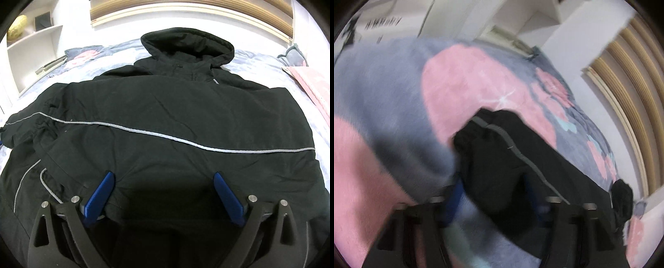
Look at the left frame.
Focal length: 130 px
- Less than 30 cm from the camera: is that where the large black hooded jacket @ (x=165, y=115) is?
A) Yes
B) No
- A
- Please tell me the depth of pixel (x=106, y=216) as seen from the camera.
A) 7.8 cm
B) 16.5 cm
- A
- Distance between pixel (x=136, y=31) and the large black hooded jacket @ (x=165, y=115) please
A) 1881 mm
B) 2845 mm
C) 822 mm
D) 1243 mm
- C
